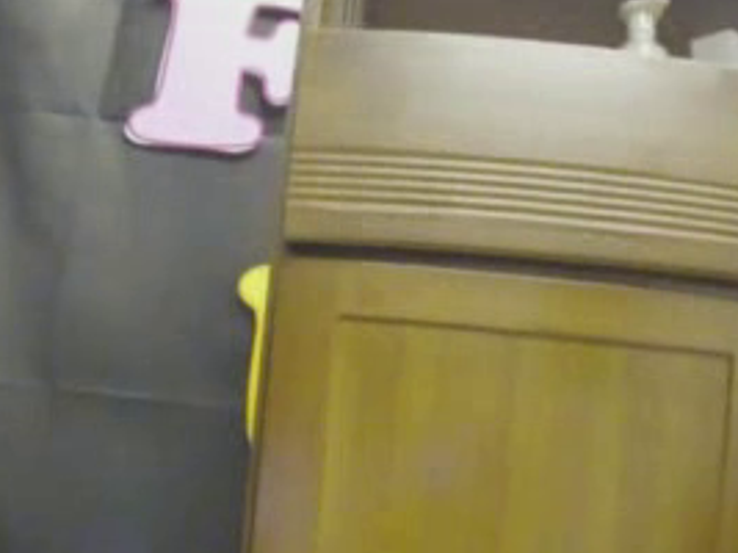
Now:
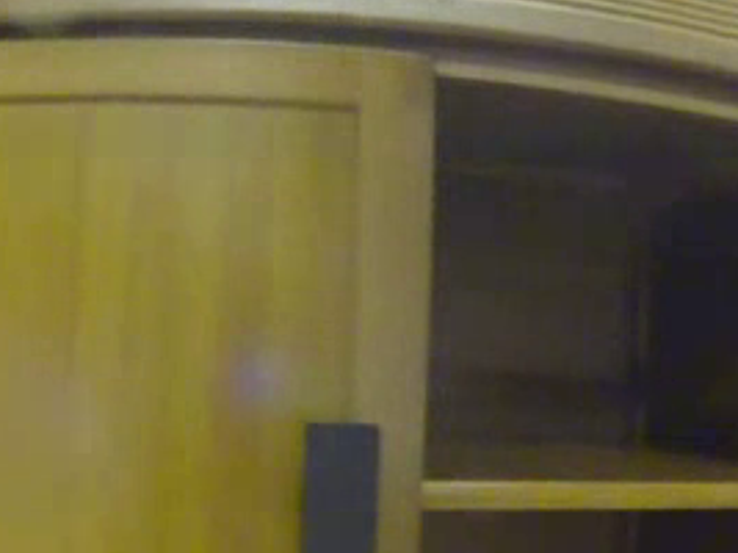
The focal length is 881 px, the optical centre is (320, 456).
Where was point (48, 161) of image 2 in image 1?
[484, 387]
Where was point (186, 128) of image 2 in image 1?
[596, 365]
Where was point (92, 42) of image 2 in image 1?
[518, 280]
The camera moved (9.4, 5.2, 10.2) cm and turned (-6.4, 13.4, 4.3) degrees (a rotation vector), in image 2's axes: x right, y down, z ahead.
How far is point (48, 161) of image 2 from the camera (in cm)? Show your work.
Match in image 1: (484, 387)
Lens distortion: too large to triangulate
Depth ≈ 35.8 cm
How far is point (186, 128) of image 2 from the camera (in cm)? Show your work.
Match in image 1: (596, 365)
Lens distortion: too large to triangulate
Depth ≈ 36.8 cm
